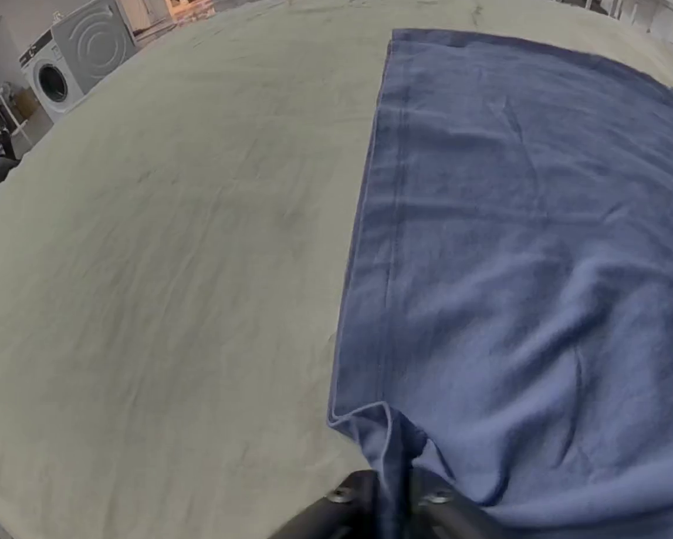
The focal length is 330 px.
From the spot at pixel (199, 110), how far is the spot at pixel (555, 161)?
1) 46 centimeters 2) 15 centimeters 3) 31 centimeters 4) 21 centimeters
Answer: 3)
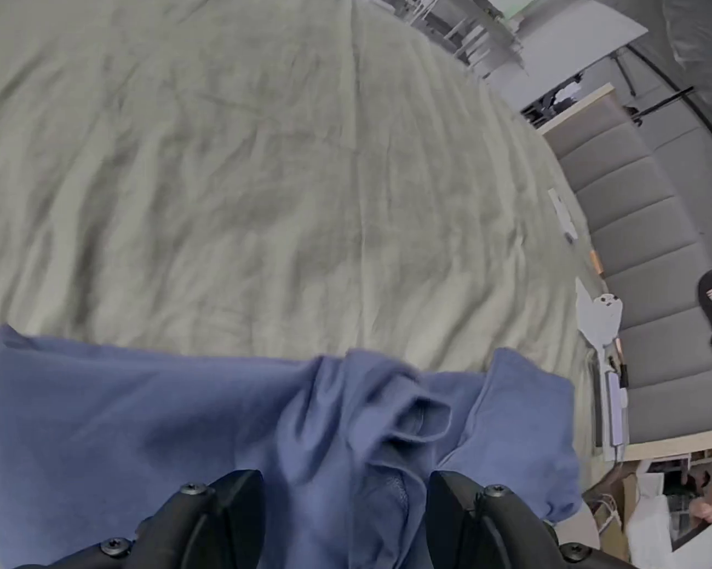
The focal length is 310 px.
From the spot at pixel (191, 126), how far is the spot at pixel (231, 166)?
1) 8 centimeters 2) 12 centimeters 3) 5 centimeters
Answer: 3)
